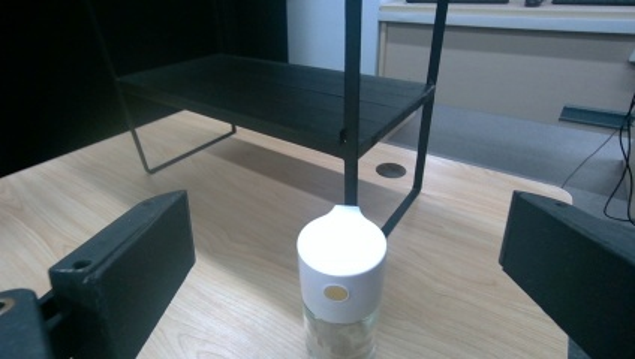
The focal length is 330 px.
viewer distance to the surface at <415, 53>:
1628 millimeters.
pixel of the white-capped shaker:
<342, 287>
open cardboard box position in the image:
Not in the image.
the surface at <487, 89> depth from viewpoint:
1528 millimeters.
